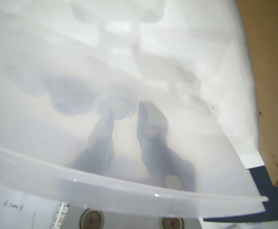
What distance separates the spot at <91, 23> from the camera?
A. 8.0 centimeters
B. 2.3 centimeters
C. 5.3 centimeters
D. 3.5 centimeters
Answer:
A
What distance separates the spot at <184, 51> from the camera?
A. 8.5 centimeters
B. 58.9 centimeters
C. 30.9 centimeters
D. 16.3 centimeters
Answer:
A
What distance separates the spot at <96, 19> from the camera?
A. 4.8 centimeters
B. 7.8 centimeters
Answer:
B
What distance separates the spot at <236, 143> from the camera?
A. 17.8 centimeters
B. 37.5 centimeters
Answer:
A
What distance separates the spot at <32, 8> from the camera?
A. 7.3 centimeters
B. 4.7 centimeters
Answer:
A
